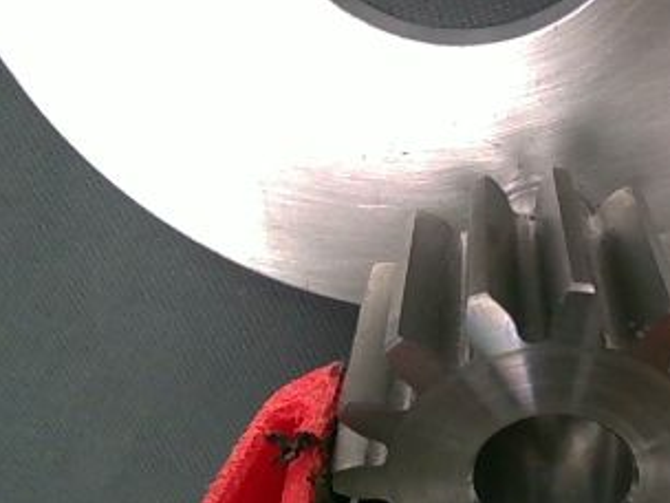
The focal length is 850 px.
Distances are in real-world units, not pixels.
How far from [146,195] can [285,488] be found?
0.06 metres

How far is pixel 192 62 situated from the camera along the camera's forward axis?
0.12m

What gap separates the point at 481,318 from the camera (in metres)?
0.07

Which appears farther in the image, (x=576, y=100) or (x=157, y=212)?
(x=157, y=212)

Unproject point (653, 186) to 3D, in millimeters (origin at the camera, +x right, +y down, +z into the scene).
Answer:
(44, -9, 112)

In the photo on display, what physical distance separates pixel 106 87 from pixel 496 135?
53 millimetres

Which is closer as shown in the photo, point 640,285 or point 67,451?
point 640,285

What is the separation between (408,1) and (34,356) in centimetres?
9.2

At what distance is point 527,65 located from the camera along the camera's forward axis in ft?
0.35

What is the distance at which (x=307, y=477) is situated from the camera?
0.08 metres

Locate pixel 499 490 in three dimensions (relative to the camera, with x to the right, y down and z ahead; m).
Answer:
(0.016, 0.023, 0.084)

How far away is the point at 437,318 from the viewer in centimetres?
8.0

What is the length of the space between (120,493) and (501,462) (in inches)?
4.16

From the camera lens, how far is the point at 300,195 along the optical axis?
0.402 ft

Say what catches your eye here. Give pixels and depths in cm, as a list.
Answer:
- smaller gear [558, 455]: 8.3 cm

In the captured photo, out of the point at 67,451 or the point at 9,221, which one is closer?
the point at 9,221

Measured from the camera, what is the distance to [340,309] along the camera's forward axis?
140mm

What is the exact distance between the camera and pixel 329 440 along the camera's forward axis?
8.4 cm
